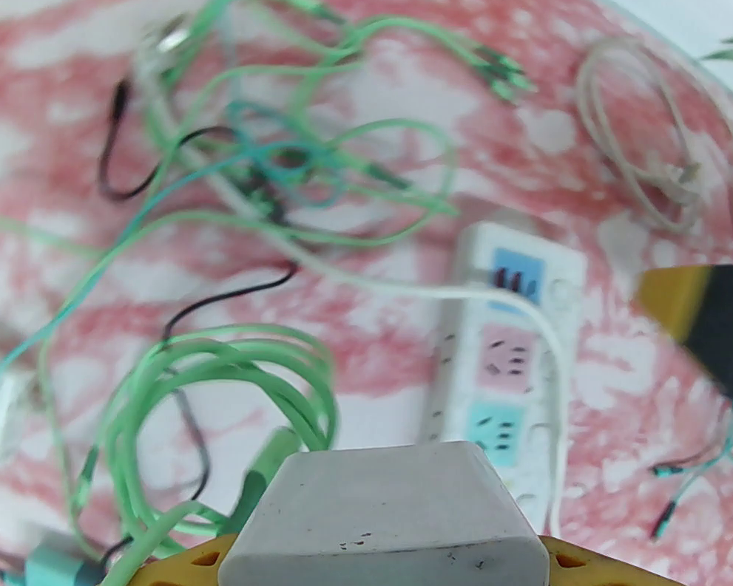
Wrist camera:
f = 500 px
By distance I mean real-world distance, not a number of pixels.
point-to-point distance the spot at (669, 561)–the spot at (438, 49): 451 millimetres
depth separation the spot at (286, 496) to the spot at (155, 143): 169 millimetres
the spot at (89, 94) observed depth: 244 millimetres
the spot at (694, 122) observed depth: 375 millimetres
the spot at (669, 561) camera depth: 322 millimetres
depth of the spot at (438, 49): 305 millimetres
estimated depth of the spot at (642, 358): 325 millimetres
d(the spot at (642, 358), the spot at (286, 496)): 325 millimetres
